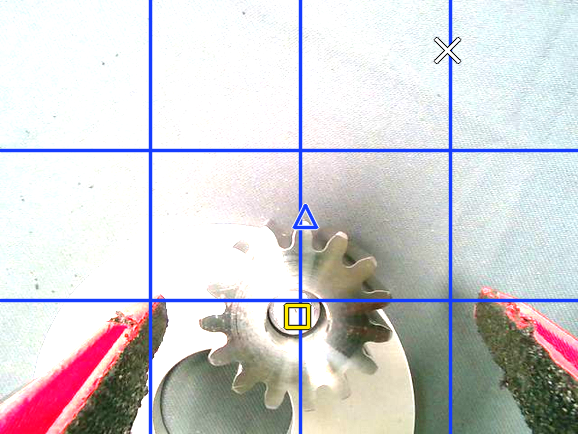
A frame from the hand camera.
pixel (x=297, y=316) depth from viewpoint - 9.2 centimeters
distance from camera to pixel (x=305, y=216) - 12.6 centimeters
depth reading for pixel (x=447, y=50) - 12.0 centimeters
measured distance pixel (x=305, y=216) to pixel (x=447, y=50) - 7.6 centimeters
